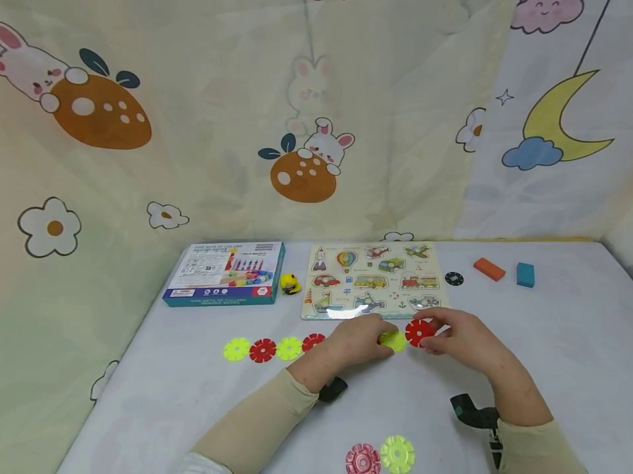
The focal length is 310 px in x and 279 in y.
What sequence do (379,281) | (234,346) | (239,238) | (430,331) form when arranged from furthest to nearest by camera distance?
(239,238) → (379,281) → (234,346) → (430,331)

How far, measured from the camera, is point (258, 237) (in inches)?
30.51

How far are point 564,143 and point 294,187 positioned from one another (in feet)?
1.696

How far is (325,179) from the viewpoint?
23.94 inches

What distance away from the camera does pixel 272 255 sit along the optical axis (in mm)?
710

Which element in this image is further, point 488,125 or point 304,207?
point 304,207

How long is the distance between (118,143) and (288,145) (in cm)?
28.0

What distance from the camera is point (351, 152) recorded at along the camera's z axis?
549mm

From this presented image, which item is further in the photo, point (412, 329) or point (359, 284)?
point (359, 284)

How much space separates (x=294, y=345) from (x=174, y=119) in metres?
0.480

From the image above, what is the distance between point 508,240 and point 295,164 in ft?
1.803

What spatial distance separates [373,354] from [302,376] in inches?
4.78

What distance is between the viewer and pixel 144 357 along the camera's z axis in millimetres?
598

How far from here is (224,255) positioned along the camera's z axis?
729 mm

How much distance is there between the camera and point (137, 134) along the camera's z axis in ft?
1.805

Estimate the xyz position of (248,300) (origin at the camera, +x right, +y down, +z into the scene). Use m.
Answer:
(-0.137, 0.143, 0.646)

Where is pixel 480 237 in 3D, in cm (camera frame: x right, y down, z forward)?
(39.9, 0.1, 71.1)

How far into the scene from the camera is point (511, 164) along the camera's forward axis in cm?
55.9

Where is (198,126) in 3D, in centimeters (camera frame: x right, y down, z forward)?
(-19.7, -20.7, 54.5)

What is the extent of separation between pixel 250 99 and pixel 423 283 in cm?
50.2

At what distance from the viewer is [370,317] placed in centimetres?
52.9

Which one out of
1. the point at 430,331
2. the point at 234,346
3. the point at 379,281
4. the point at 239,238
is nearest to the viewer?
the point at 430,331

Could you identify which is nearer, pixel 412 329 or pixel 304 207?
pixel 412 329
